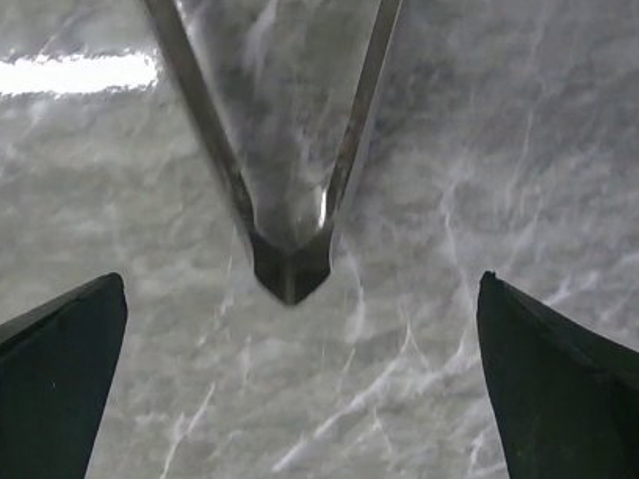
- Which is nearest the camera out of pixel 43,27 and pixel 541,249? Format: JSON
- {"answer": "pixel 43,27"}
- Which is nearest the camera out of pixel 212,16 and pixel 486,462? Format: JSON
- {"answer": "pixel 212,16"}
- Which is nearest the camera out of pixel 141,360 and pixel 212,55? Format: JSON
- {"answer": "pixel 212,55"}
